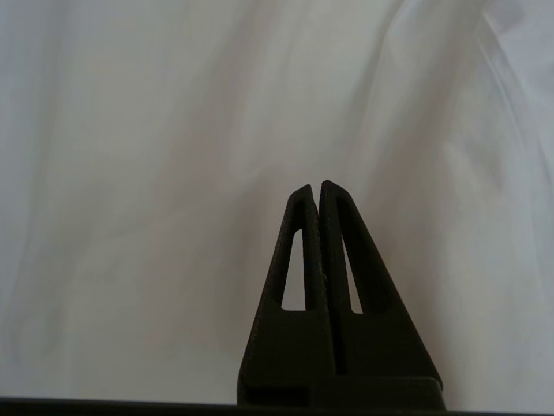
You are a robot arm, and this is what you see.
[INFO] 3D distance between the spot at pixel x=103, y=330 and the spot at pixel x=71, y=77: 106 mm.
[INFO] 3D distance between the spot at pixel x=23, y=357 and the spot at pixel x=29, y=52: 132 mm.
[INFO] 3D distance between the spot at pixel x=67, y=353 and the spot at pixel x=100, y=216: 63 mm.
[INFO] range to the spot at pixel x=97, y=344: 161 mm.
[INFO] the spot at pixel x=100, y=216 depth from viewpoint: 157 mm.
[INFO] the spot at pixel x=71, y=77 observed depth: 155 mm.
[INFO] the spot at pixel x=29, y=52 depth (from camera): 156 mm.
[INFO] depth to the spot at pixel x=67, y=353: 163 mm.
